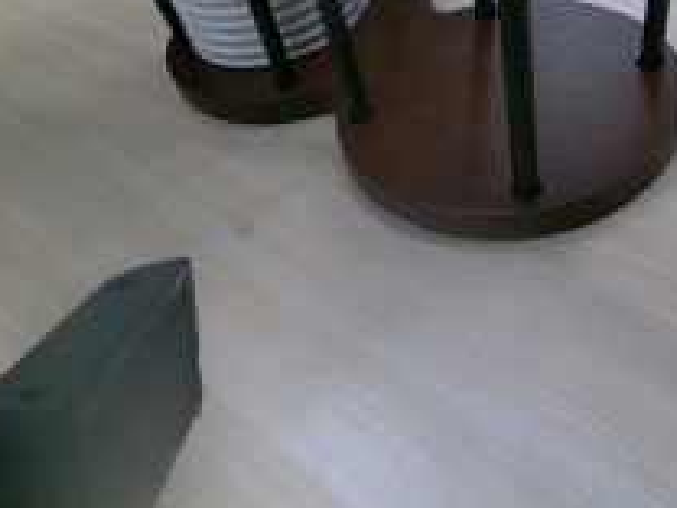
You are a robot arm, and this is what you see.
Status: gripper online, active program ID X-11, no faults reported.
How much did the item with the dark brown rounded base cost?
Can't tell from the photo.
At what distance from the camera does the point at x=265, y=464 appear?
Its depth is about 0.167 m.
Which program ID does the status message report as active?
The active program ID is X-11.
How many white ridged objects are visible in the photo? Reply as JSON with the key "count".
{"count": 1}
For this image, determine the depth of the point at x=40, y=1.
I'd say 0.381 m.
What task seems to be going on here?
Unclear; perhaps approaching a holder on a table.
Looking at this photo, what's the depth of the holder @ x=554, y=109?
The camera is 0.207 m from the holder @ x=554, y=109.
